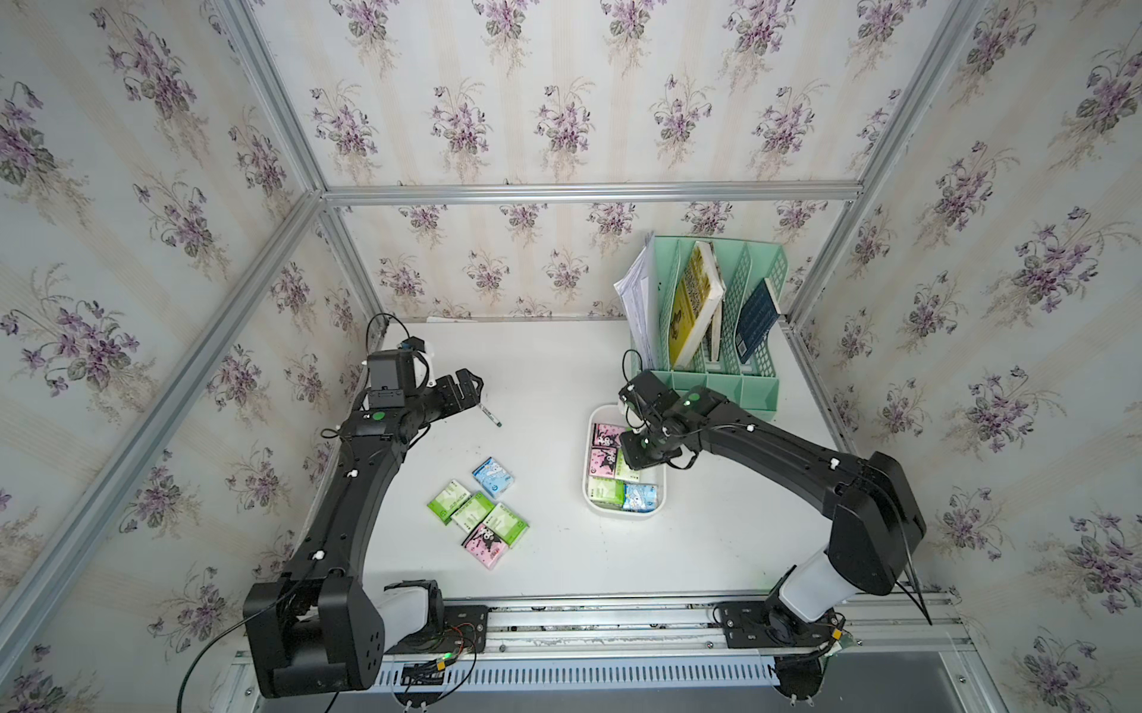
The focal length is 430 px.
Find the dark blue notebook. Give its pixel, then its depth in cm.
(752, 327), 108.7 cm
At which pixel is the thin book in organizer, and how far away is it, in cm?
(716, 333), 105.5 cm
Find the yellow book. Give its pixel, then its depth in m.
(687, 332), 1.010 m
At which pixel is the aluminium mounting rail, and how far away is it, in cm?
(879, 623), 77.0 cm
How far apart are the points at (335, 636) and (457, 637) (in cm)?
41.1
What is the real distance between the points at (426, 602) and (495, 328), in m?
0.744
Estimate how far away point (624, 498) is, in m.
0.871
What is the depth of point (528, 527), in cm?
86.2
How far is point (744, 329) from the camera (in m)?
1.117
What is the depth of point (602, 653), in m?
0.728
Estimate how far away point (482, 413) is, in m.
1.030
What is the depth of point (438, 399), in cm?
71.4
